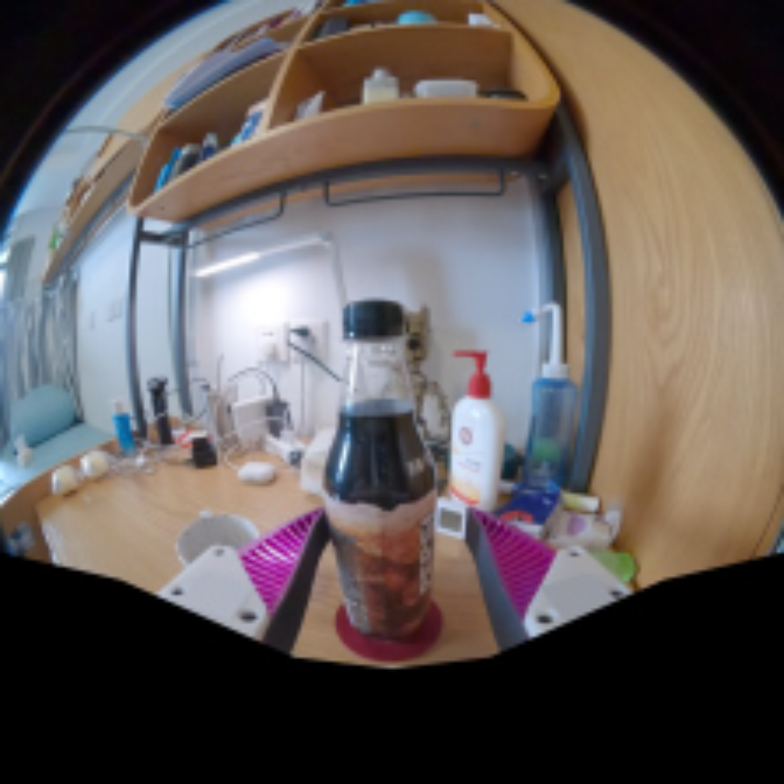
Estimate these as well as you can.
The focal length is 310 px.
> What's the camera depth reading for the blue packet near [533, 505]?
That's 0.34 meters.
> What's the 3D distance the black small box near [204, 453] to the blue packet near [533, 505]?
They're about 0.54 meters apart.
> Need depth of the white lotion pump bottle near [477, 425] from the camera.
0.34 meters, roughly.
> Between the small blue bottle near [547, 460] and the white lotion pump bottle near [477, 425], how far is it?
Estimated: 0.15 meters.
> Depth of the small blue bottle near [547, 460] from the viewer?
Maybe 0.39 meters.
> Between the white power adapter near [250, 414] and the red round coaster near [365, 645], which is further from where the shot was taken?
The more distant is the white power adapter.
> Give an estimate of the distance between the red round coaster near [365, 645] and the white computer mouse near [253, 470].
roughly 0.34 meters
